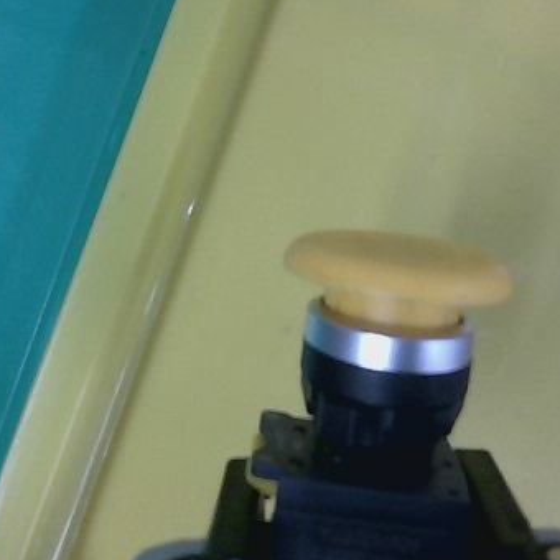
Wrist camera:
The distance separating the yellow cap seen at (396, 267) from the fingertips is 2.2 in.
